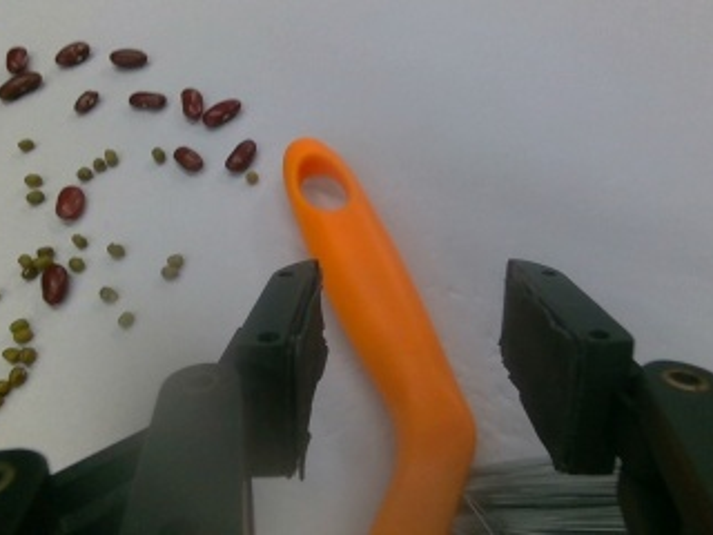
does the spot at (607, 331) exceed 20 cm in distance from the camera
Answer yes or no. no
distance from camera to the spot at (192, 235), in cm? 16.3 cm.
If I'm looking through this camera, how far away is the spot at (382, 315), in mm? Roughly 138 mm.
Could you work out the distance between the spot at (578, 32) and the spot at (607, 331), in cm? Looks like 20.0 cm.
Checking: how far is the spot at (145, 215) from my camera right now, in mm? About 168 mm from the camera.
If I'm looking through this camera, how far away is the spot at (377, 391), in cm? Approximately 13.5 cm.
